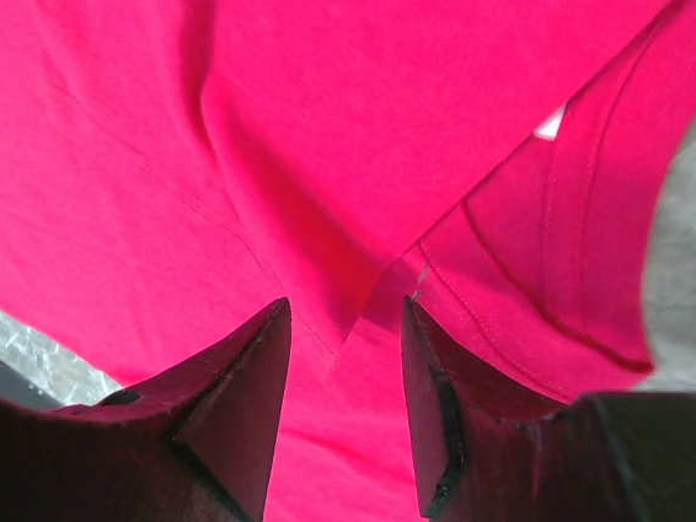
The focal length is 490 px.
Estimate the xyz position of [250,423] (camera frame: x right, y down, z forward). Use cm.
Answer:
(-2.0, 3.3, 10.0)

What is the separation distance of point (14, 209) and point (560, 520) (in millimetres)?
338

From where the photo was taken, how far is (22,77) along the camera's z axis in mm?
225

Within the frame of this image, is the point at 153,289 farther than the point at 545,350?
Yes

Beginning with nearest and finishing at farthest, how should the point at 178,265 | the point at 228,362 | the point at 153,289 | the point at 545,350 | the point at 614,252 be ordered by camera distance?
the point at 228,362 < the point at 614,252 < the point at 545,350 < the point at 178,265 < the point at 153,289

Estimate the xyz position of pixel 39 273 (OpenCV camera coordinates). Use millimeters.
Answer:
(-200, 8, 318)

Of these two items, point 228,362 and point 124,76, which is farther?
point 124,76

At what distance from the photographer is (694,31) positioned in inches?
4.16

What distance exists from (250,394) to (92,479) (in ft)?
0.164

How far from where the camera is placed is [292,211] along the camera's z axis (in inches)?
7.07

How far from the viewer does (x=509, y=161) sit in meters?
0.141

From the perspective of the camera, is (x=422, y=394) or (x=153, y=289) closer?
(x=422, y=394)

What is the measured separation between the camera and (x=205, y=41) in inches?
6.56

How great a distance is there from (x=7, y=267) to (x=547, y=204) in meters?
0.353

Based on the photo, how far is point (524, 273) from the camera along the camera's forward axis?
0.157 metres

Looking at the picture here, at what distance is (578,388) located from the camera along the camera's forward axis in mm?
166

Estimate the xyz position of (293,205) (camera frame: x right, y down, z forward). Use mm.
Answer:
(-20, -21, 180)

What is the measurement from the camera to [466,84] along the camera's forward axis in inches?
5.27

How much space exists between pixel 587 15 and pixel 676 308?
8.9cm

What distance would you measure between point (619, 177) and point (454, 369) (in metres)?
0.079

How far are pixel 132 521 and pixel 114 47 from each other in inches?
7.29

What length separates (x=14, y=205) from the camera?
0.291 meters

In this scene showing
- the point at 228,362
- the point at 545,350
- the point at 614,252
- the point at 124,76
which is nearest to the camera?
the point at 228,362
